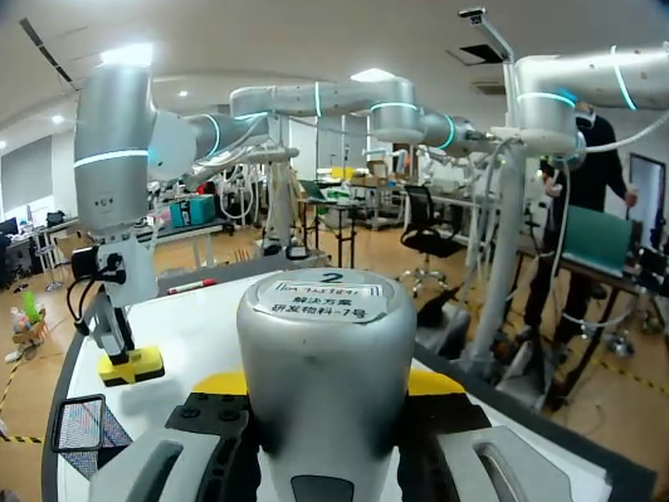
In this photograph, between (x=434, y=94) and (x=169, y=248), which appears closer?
(x=169, y=248)

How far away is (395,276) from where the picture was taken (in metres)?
2.615

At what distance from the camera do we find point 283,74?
350.2 cm

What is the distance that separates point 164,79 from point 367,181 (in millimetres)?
3630

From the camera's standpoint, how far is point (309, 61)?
3.054m

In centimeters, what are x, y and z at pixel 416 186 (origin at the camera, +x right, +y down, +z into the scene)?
(76.7, -60.0, 235.3)

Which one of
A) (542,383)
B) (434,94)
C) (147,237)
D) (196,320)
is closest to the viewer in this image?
(196,320)

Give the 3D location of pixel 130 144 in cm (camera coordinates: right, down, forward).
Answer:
(-21.5, -11.5, 20.3)

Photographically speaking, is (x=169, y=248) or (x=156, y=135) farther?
(x=169, y=248)

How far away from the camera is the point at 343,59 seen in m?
3.016

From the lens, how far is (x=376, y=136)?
0.650 m

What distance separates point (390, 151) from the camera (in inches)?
206.50

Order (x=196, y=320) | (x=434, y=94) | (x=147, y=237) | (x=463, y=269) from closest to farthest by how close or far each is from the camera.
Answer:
(x=196, y=320) → (x=147, y=237) → (x=463, y=269) → (x=434, y=94)

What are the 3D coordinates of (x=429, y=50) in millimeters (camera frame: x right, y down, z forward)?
(1178, -2495, 2463)

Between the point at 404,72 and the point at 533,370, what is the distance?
13.552ft

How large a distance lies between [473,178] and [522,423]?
3.208m

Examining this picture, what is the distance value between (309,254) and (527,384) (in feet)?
6.292

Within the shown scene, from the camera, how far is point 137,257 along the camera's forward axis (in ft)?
0.818

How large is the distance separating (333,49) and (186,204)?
2757 millimetres

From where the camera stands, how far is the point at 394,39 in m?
2.307

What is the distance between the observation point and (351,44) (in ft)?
8.305

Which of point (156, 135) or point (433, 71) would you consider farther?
point (433, 71)

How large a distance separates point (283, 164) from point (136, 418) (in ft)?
7.494
